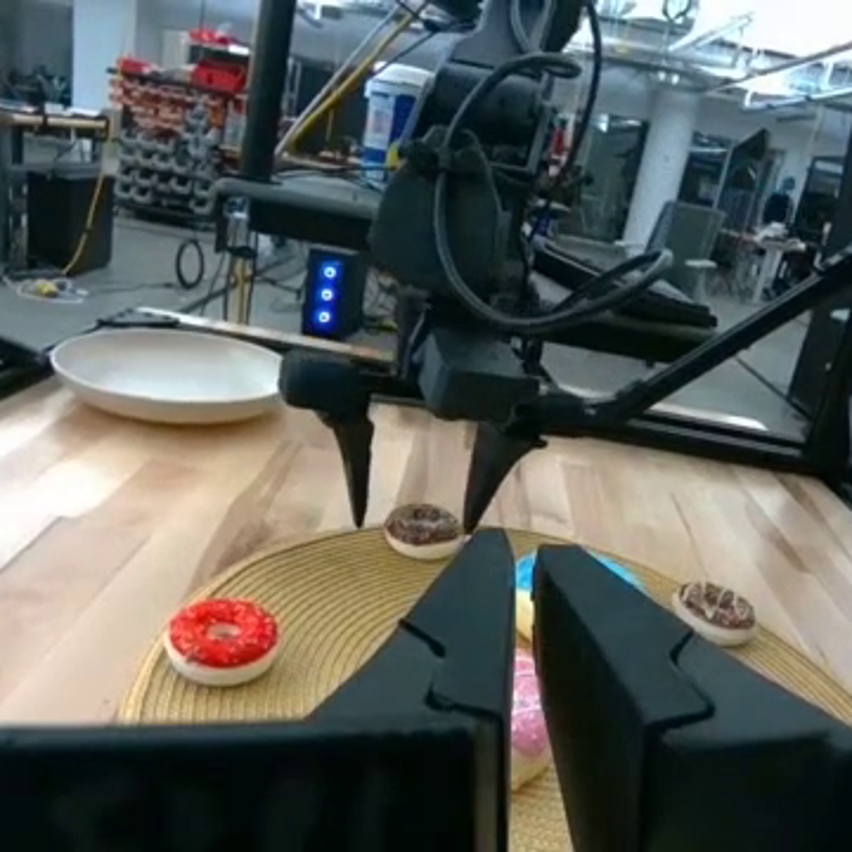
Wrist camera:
Is the red donut skinnier than 100 mm?
Options: Yes | No
Yes

The white plate at (166, 377) is the goal: which vertical direction on screen gets the red donut there?
Options: up | down
up

relative to the camera, is the red donut farther or closer than the white plate at (166, 377)?
Options: farther | closer
closer

Does the white plate at (166, 377) need to be pushed right or left to be horizontally centred in the photo?
Options: left | right
right

